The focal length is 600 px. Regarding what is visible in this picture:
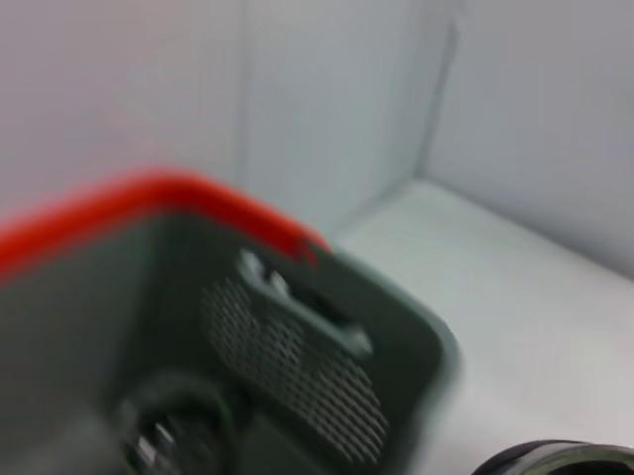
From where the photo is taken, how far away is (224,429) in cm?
42.2

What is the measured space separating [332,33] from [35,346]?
0.349 metres

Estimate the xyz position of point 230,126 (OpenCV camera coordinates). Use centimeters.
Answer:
(-6.4, -9.1, 47.9)

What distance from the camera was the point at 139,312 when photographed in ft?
1.541

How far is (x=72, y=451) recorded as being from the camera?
1.548 ft

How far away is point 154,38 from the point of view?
384 millimetres

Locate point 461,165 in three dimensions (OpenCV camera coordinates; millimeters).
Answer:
(203, -102, 819)

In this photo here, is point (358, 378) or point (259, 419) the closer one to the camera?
point (358, 378)

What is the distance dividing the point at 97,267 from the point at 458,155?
54.4 centimetres

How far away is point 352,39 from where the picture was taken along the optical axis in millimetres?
563

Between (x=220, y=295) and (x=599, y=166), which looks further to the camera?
(x=599, y=166)

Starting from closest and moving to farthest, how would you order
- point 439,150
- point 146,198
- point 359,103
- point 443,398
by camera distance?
point 443,398 → point 146,198 → point 359,103 → point 439,150

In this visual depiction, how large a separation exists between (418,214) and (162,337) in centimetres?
42.0

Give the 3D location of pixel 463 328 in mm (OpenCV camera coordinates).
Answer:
(162, 93, 644)

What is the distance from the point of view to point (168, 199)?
43.5 centimetres

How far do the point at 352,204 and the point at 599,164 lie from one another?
29.5 cm

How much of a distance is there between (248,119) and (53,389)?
0.826ft

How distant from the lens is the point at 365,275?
0.389 metres

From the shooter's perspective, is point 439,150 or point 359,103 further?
point 439,150

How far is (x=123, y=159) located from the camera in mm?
407

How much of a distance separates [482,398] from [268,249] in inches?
11.03

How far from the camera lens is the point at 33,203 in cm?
36.8

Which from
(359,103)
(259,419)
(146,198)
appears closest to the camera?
(146,198)
